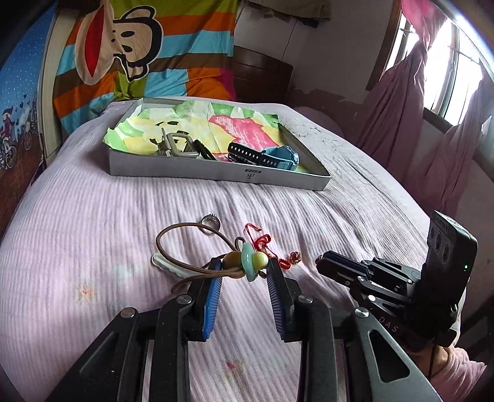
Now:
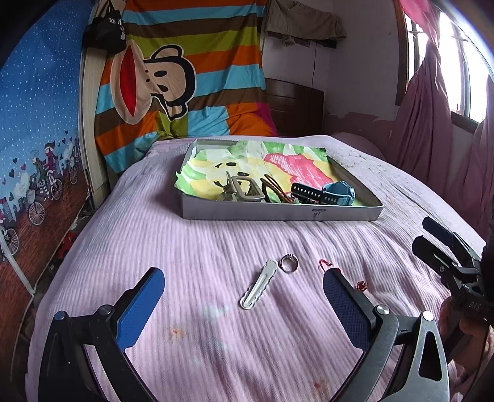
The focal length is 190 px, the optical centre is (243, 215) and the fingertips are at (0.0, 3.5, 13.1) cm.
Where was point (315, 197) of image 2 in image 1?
[253, 159]
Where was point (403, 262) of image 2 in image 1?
[346, 238]
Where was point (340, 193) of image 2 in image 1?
[281, 157]
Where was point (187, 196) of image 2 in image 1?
[114, 150]
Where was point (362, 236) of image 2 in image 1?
[301, 205]
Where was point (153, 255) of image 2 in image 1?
[72, 211]
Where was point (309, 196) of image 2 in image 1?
[246, 158]
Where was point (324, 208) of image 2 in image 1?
[260, 170]
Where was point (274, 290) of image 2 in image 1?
[189, 252]
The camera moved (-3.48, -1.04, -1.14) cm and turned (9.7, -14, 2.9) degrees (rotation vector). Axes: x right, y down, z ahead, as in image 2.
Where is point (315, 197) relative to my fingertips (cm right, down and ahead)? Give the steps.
Match in image 1: (253, 159)
Lens distortion: too large to triangulate
Depth by eye ≈ 28.2 cm
Right of the camera ≈ 11.2 cm
Down from the camera ≈ -2.8 cm
Offset = (right, down, depth) - fingertips = (11.2, -2.8, 28.2) - (0.0, 3.5, 13.1) = (11.2, -6.3, 15.1) cm
Would closing now pinch that exact spot? no
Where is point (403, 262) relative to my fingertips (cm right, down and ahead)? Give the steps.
Match in image 1: (346, 238)
Lens distortion: too large to triangulate
Depth by eye ≈ 20.5 cm
Right of the camera ≈ 24.1 cm
Down from the camera ≈ 7.1 cm
Offset = (right, down, depth) - fingertips = (24.1, 7.1, 20.5) - (0.0, 3.5, 13.1) = (24.1, 3.6, 7.4) cm
Would closing now pinch that exact spot? no
